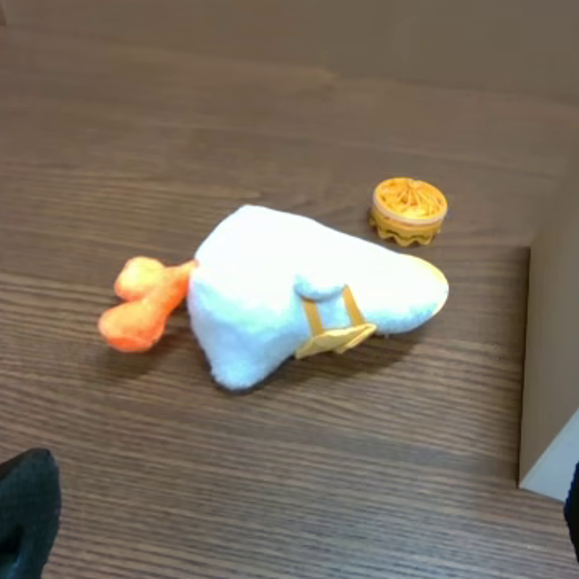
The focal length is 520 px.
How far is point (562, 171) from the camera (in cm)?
45.3
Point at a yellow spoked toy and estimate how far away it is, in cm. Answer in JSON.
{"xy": [409, 203], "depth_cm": 35.9}
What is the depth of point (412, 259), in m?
0.273
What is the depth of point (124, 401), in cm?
25.7
